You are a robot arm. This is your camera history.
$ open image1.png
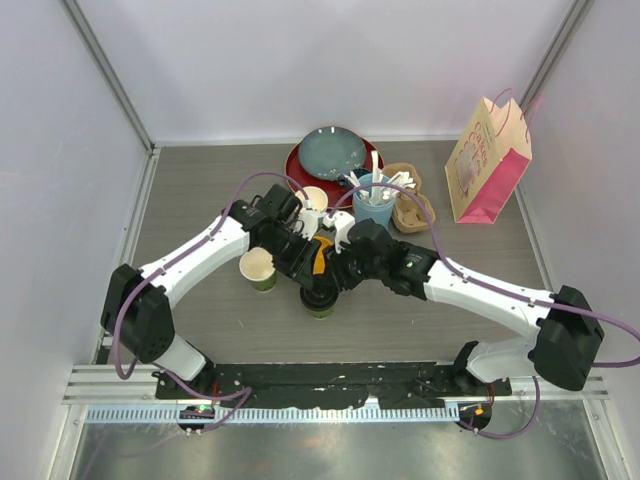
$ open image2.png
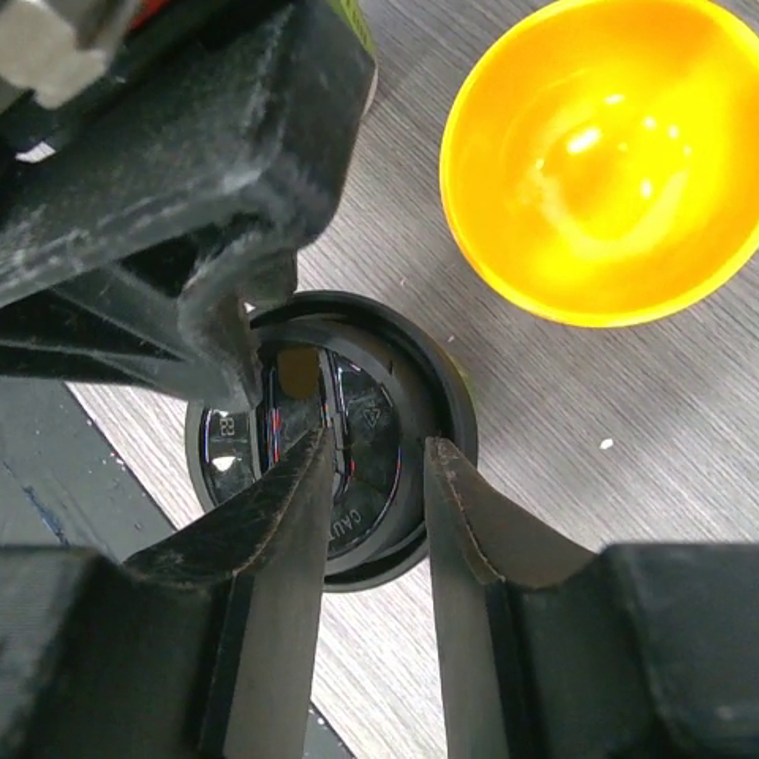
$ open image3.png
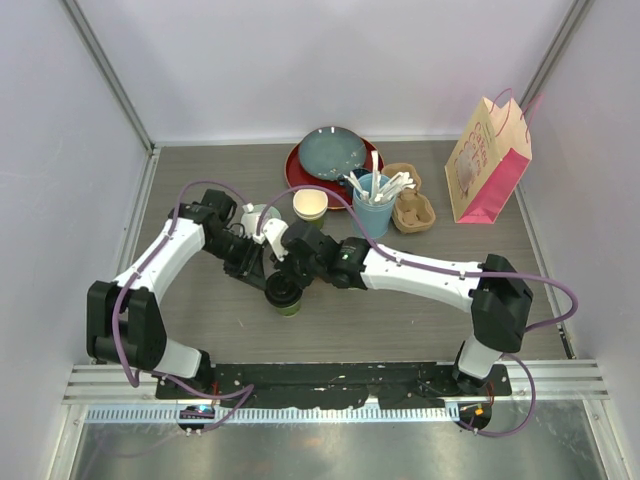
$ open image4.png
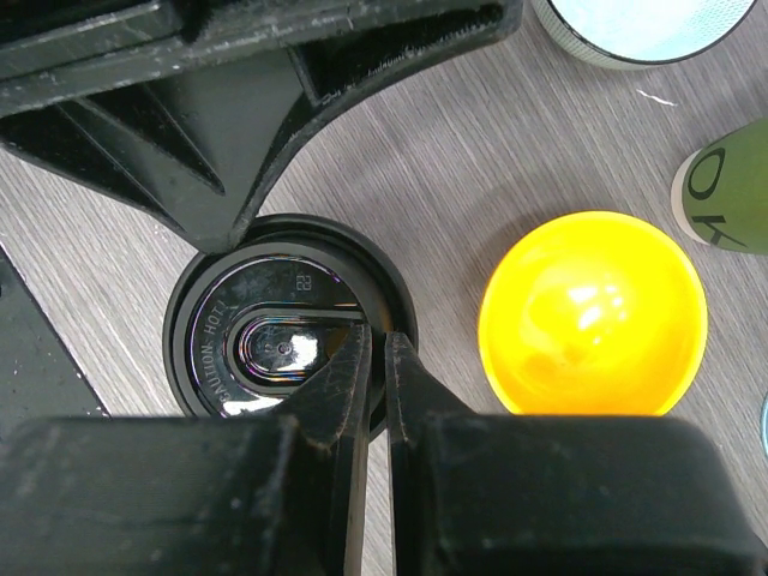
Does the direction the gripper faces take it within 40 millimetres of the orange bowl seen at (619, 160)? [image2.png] no
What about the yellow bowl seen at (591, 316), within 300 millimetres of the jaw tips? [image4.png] yes
